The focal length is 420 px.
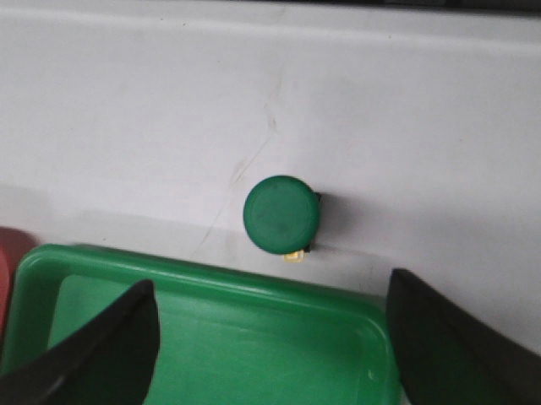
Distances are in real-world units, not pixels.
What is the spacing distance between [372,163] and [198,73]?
0.140 m

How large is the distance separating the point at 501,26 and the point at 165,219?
0.258m

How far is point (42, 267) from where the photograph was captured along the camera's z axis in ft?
0.911

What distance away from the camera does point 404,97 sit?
0.911ft

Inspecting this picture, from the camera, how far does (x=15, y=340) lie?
10.73 inches

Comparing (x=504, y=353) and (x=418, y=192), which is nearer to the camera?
(x=504, y=353)

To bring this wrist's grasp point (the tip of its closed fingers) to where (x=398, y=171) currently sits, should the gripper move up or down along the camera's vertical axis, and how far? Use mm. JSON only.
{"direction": "up", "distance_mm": 46}

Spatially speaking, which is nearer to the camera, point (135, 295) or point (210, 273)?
point (135, 295)

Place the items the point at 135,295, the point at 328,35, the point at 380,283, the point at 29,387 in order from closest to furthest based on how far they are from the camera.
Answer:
the point at 29,387 → the point at 135,295 → the point at 380,283 → the point at 328,35

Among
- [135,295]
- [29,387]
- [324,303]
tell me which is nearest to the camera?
[29,387]

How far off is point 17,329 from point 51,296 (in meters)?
0.028

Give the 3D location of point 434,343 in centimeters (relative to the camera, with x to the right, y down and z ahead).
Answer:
(3.4, 3.1, 8.6)

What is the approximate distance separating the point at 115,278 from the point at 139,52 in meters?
0.166

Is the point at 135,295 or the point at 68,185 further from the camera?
the point at 68,185

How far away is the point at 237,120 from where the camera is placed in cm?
29.4

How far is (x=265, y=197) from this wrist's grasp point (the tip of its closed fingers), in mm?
95

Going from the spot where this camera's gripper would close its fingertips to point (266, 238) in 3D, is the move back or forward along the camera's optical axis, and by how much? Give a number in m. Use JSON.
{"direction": "forward", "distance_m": 0.088}

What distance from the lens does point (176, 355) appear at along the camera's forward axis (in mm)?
280

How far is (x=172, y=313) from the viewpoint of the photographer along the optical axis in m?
0.282

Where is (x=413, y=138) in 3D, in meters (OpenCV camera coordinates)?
(0.095, -0.035, 0.274)

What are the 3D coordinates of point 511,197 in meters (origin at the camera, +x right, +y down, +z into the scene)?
(0.151, 0.003, 0.260)

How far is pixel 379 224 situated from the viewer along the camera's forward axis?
0.270 m

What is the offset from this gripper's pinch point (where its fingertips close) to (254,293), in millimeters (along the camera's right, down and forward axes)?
(-11, 29, 134)

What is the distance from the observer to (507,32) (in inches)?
10.70

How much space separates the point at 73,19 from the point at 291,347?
29.2cm

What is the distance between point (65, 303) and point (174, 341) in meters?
0.083

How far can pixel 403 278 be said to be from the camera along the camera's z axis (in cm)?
10.6
